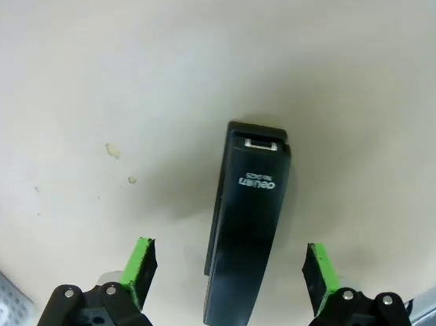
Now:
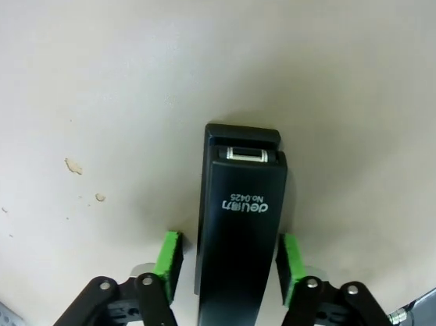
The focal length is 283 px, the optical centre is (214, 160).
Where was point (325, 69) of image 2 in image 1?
[325, 83]
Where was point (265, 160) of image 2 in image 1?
[274, 149]
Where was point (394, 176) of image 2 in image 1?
[382, 176]
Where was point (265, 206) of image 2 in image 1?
[272, 184]
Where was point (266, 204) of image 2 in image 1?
[273, 183]
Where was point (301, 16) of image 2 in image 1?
[308, 40]
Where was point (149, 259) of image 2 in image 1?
[168, 239]
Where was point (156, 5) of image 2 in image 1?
[196, 24]
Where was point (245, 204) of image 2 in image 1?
[257, 181]
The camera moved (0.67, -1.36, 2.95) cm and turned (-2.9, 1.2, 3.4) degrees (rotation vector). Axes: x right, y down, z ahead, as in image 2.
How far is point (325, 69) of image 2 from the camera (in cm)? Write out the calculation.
Same point in image 1: (325, 83)
Lens distortion: too large to triangulate
Depth by eye ≈ 11.0 cm
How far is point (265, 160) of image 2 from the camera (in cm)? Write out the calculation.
Same point in image 1: (274, 149)
Lens distortion: small
With the camera's turn undone = (274, 149) rotated by (2.9, -1.2, -3.4) degrees = (267, 131)
Parallax in y = 131 - 160 = -29 px
Pixels from centre = 131 - 160 = -29 px
Depth = (focal length · move down - pixels from centre · move ahead) / parallax = (283 · (-1.36) - (-29) · 2.95) / (-29) = (-384.88 - (-85.55)) / (-29) = -299.33 / (-29) = 10.3 cm
